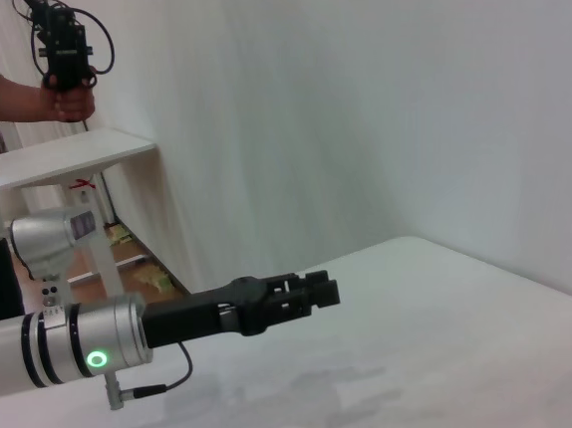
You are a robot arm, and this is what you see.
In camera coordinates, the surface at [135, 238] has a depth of 2.991 m.
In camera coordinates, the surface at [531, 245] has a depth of 0.662 m.
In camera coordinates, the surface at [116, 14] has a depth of 1.921 m.
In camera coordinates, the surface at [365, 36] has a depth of 0.807 m.
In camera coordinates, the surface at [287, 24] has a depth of 0.976 m.
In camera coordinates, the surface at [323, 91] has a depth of 0.939 m.
